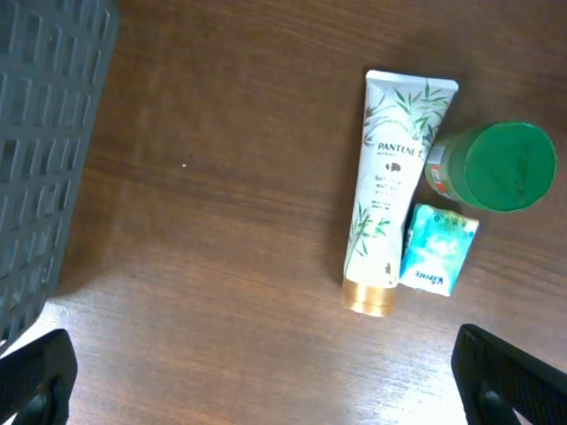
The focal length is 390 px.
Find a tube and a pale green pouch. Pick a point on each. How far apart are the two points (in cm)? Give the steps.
Tube: pixel (409, 99), depth ≈ 32.6 cm
Pale green pouch: pixel (443, 230), depth ≈ 33.5 cm
Gap in the image plane ≈ 11.7 cm
Depth gap = 33.5 − 32.6 = 0.9 cm
Total distance = √(gap in the image plane² + depth gap²) = √(11.7² + 0.9²) = 11.7 cm
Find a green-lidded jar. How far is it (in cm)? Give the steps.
Position in the image: (490, 170)
Opposite edges: (480, 127), (503, 211)
Apparent span = √((503 − 480)² + (211 − 127)²) = 87 px
Actual span ≈ 6.4 cm
Depth = focal length × actual span / apparent span = 390 × 6.4 / 87 = 28.7 cm
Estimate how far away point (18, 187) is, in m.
0.254
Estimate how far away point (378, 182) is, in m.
0.325
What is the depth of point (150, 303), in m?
0.391
